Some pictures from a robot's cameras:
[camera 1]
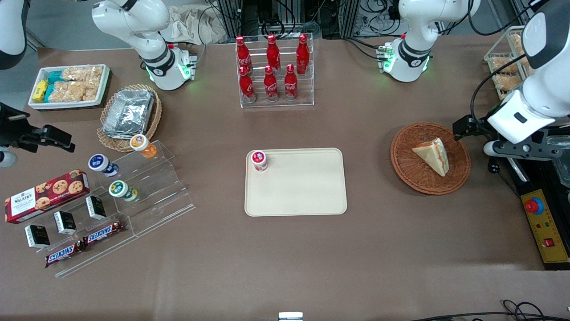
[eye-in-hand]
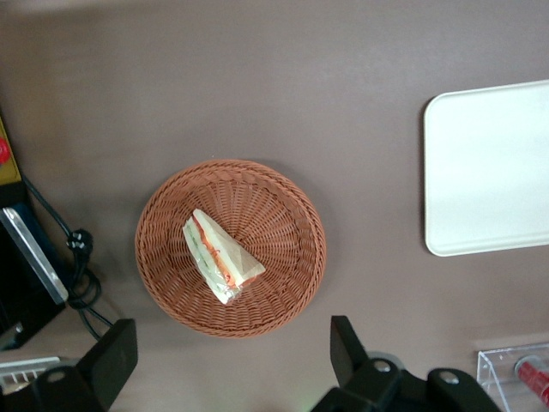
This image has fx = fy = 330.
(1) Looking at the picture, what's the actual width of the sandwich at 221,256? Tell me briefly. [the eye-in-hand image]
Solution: Just about 7.2cm.
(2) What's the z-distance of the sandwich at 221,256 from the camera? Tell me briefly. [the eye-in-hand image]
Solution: Approximately 47.0cm.
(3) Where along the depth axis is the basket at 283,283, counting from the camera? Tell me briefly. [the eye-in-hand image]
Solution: I'd estimate 56.8cm.
